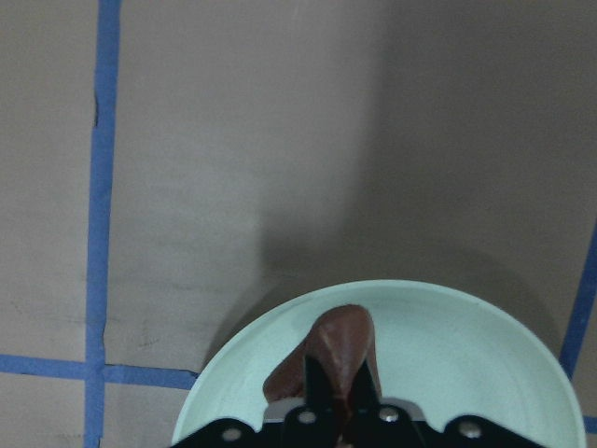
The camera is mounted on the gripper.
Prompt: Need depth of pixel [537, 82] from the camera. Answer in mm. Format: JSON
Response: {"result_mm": 197}

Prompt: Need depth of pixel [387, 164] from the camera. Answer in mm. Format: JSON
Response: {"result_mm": 203}

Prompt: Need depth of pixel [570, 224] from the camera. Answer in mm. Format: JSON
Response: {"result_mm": 210}

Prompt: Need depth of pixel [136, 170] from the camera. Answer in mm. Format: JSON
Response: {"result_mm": 202}

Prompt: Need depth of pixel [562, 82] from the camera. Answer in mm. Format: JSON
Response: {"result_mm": 197}

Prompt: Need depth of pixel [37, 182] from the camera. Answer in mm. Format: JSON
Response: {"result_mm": 202}

